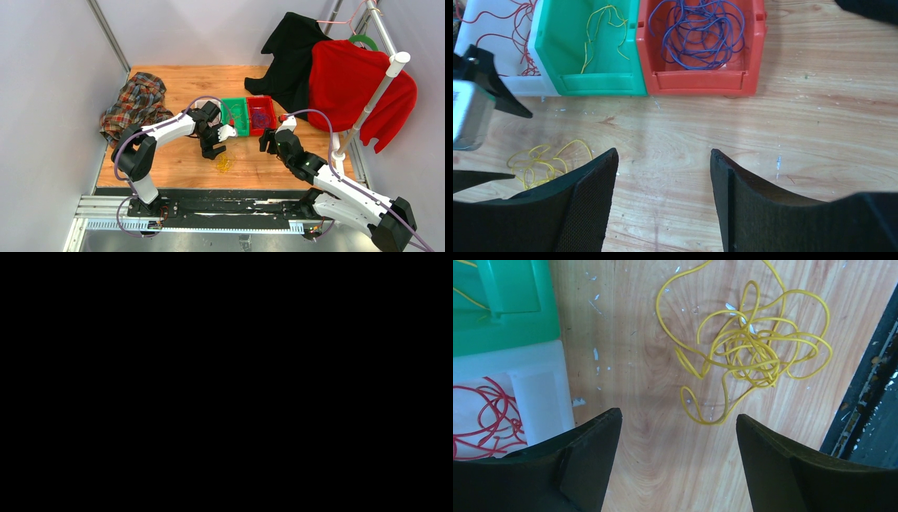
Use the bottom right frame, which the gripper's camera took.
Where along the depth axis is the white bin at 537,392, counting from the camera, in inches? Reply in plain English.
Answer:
Close to 4.9 inches.
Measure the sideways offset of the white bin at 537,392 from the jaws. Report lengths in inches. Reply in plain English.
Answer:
Looks like 3.1 inches left.
